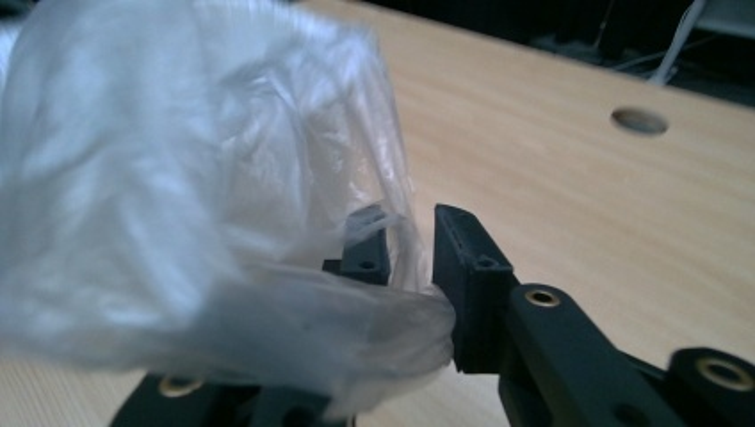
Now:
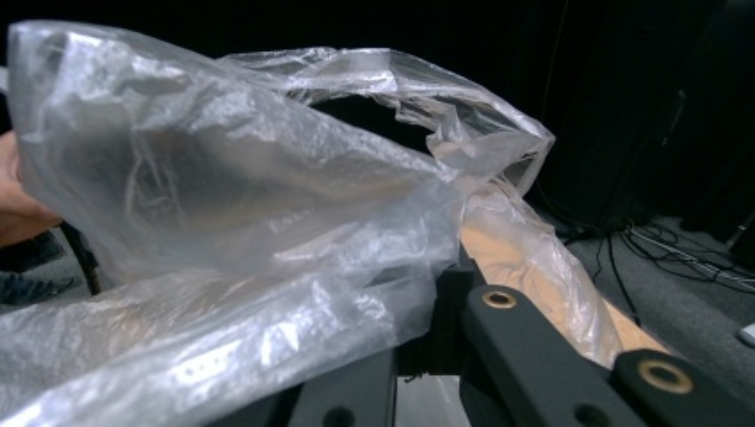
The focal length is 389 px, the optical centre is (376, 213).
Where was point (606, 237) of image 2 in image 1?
hidden
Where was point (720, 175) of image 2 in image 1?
out of view
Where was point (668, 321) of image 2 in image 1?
hidden
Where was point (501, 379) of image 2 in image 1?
on the gripper
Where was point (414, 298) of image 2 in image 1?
moved
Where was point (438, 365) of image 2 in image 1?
on the gripper
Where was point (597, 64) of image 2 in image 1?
out of view
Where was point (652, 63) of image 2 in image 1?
out of view
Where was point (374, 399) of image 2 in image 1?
on the gripper
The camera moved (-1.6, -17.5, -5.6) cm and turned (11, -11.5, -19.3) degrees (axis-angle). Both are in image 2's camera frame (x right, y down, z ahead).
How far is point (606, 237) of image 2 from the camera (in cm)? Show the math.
Match in image 1: hidden, so can't triangulate
Depth ≈ 180.3 cm
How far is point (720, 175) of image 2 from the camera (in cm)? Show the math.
Match in image 1: out of view, so can't triangulate
Depth ≈ 180.3 cm
